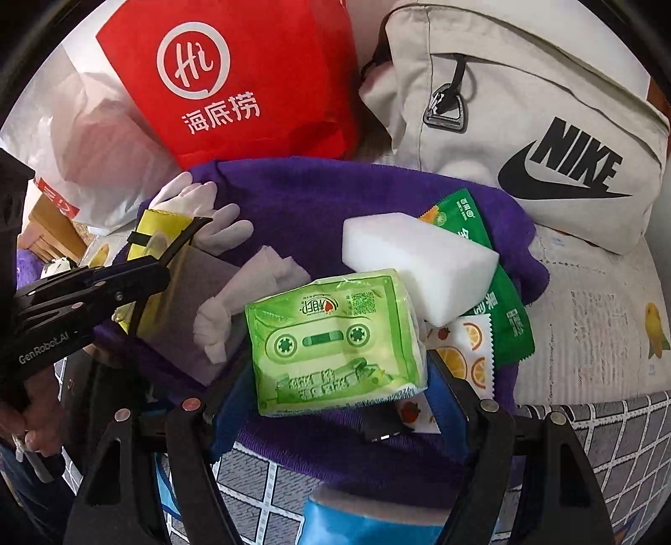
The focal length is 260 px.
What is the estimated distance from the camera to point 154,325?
0.525 ft

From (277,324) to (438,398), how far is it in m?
0.073

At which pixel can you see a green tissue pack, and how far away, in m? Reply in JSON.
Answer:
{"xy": [336, 336], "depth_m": 0.102}

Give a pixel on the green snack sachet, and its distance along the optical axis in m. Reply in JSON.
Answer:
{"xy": [508, 302], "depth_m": 0.116}

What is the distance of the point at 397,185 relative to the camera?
7.33 inches

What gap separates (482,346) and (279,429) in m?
0.119

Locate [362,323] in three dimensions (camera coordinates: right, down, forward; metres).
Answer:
(0.009, 0.016, 0.106)

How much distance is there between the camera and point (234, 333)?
16.2 centimetres

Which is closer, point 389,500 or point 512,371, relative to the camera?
point 389,500

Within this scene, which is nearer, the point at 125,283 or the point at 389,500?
the point at 389,500

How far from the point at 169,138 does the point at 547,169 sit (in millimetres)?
373

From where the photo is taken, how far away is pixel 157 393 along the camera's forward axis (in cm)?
16.4

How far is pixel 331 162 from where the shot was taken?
0.198 metres

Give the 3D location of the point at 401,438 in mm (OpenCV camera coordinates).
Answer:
(33, 83, 121)

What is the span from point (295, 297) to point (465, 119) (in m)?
0.167

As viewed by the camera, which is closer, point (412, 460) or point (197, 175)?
point (412, 460)

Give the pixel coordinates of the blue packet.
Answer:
[361,520]

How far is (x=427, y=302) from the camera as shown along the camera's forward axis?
116mm

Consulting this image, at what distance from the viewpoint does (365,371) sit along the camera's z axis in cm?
9.8

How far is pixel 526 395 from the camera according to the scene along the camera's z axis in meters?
0.126

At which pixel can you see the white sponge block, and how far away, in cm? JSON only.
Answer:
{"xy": [420, 264], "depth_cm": 11.7}
